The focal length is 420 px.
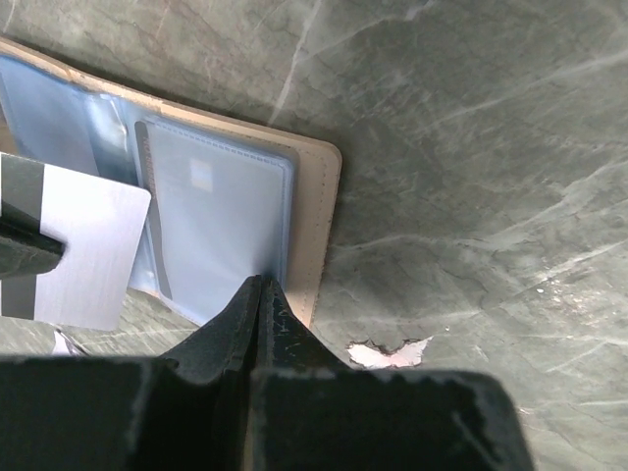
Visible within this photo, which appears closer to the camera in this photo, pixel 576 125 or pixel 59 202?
pixel 576 125

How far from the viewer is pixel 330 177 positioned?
0.399 ft

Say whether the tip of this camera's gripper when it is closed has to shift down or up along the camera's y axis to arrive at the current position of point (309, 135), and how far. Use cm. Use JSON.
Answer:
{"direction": "up", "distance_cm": 4.7}

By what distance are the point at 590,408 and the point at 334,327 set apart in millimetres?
78

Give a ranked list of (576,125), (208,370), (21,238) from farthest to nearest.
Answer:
1. (21,238)
2. (576,125)
3. (208,370)

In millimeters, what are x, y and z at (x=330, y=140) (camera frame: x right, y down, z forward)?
(4, -26, 119)

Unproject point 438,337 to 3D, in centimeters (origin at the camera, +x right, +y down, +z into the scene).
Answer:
(3.8, 3.1, 13.4)

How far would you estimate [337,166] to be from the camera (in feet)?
0.391

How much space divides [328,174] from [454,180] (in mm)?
34

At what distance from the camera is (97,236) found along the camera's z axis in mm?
158

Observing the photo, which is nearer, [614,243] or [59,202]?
[614,243]

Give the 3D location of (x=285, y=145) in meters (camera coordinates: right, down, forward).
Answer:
(-0.009, -0.026, 0.123)

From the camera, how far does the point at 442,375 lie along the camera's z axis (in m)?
0.034

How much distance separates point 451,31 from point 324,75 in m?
0.032

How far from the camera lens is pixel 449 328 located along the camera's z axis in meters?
0.131

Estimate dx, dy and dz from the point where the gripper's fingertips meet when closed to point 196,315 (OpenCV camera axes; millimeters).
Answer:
(-34, 16, 32)

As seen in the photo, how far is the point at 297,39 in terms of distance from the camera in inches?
4.29

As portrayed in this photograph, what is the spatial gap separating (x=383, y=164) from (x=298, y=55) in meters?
0.036

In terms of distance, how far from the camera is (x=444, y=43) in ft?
0.309

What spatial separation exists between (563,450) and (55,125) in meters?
0.210

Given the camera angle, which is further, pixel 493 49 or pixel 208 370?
pixel 493 49

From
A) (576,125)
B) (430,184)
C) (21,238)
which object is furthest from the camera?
(21,238)

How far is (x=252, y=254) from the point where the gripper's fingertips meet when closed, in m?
0.012

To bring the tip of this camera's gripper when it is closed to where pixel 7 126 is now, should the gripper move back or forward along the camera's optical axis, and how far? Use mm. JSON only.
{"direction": "forward", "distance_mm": 42}

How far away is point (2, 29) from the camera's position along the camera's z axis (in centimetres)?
16.5

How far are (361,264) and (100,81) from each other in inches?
4.27

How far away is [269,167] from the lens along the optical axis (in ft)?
0.417
